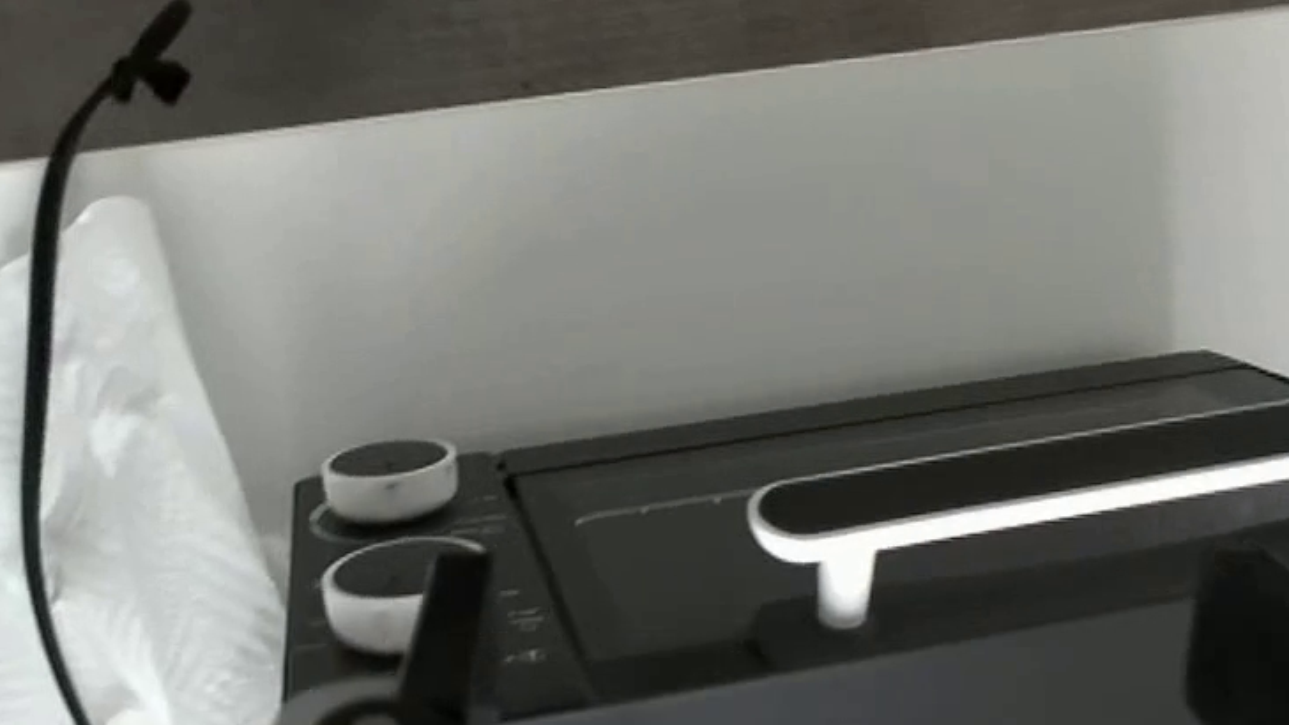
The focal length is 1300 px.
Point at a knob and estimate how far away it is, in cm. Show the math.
Location: (391, 478)
Edges: (322, 482), (457, 482)
Size in pixels = 457 - 322 = 135 px
True size: about 4.2 cm
Depth = focal length * true size / size in pixels = 1300 * 4.2 / 135 = 40.4 cm
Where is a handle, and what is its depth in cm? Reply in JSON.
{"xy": [840, 517], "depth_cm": 30.8}
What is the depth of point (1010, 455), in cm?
32.3
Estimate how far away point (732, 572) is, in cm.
36.4
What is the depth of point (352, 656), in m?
0.324
